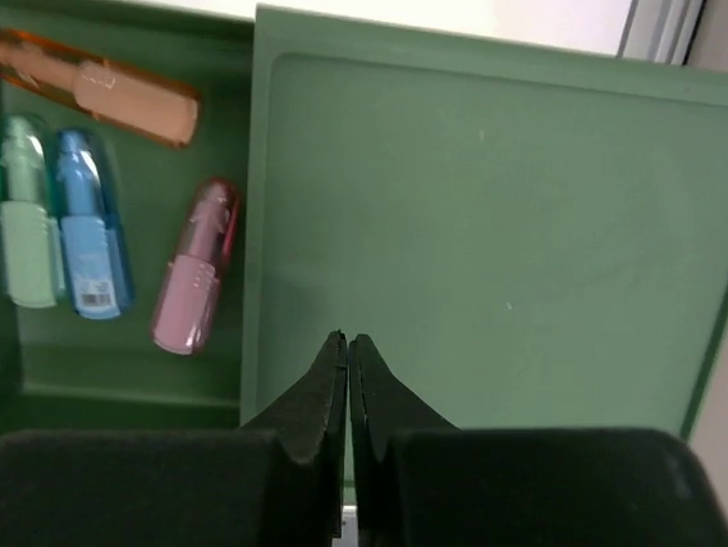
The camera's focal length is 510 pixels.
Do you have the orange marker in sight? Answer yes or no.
Yes.
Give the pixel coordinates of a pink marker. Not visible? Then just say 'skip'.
(193, 268)
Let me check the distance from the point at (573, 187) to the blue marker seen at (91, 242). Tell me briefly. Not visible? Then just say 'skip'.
About 0.201 meters.
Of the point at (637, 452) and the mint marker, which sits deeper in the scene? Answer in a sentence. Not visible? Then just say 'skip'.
That would be the mint marker.
